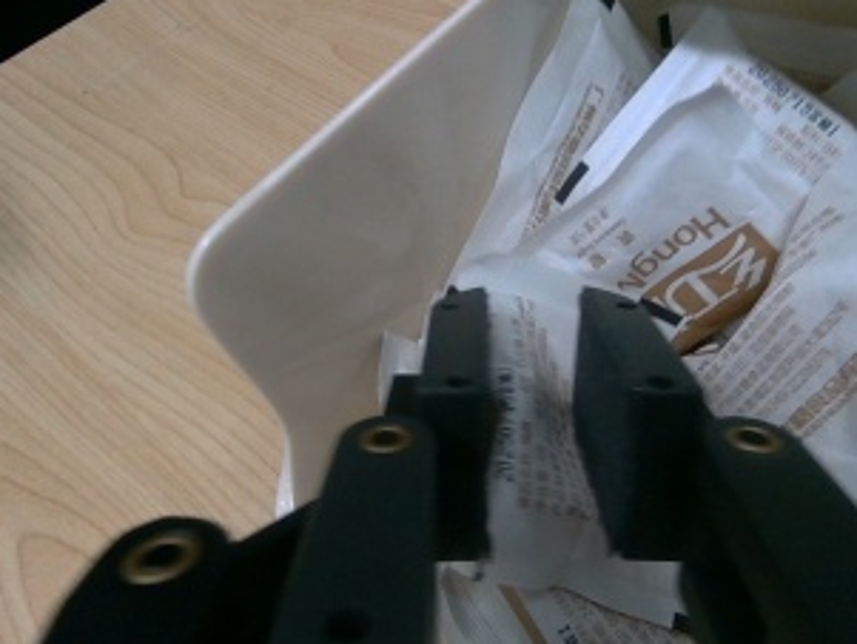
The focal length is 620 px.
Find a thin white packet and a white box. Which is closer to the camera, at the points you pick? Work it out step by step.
Thin white packet: at (599, 64), depth ~ 12.5 cm
White box: at (323, 260), depth ~ 10.2 cm
Depths: 10.2 < 12.5
Closer: white box
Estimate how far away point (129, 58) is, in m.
0.341
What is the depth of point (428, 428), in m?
0.072
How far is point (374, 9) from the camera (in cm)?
33.3
